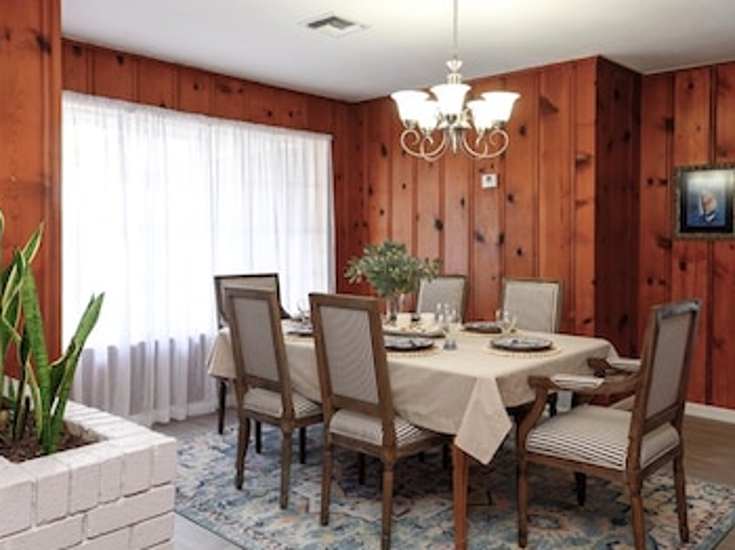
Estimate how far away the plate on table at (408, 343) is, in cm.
302.3
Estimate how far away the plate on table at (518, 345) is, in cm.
307.4
